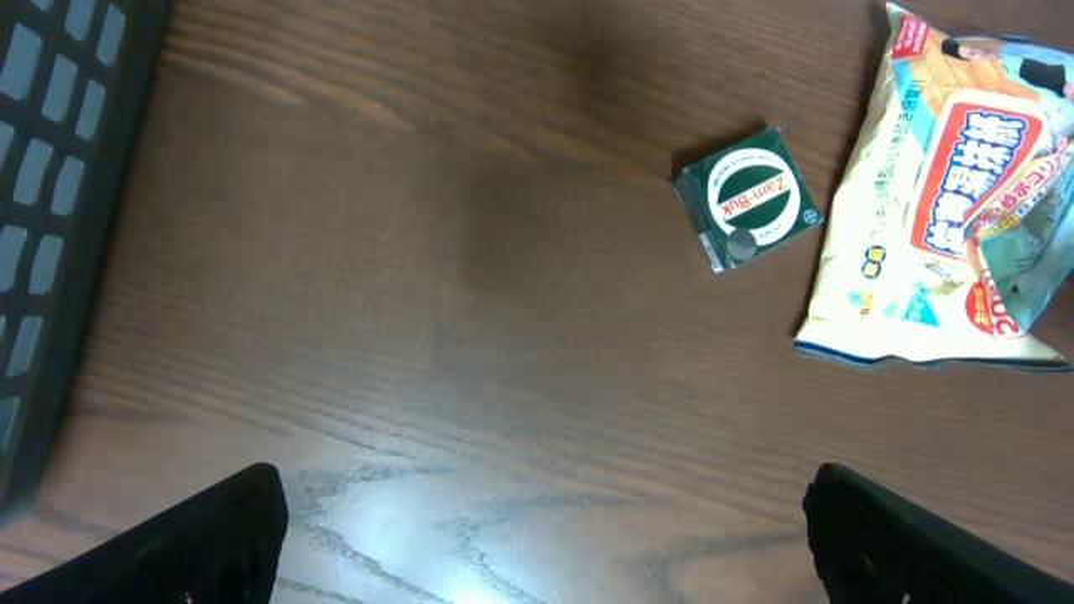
Because of the green pack, which side of the frame is the safe lane, right or left? -> Left.
Should a rope on the green pack be pulled leftwards to centre it in the frame? -> Yes.
